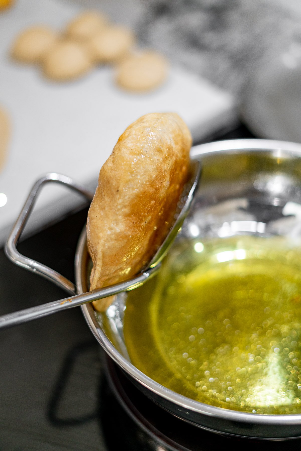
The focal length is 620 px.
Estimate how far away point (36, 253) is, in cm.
47.6
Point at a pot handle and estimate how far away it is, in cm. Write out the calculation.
Location: (23, 221)
Edge pixels: (34, 271), (51, 172)
Span in the image = √((51 - 34)² + (271 - 172)²) = 100 px
Real span ≈ 5.9 cm
Depth = focal length × real span / span in the image = 620 × 5.9 / 100 = 36.6 cm
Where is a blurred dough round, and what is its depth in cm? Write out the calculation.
Location: (142, 72)
Edge pixels: (116, 79), (168, 64)
Span in the image = √((168 - 116)² + (79 - 64)²) = 54 px
Real span ≈ 5.5 cm
Depth = focal length × real span / span in the image = 620 × 5.5 / 54 = 63.1 cm
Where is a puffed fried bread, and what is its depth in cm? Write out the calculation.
Location: (137, 198)
Edge pixels: (95, 306), (169, 112)
Span in the image = √((169 - 95)² + (306 - 112)²) = 208 px
Real span ≈ 11.4 cm
Depth = focal length × real span / span in the image = 620 × 11.4 / 208 = 34.0 cm
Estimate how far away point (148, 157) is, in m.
0.339
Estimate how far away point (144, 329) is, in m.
0.398
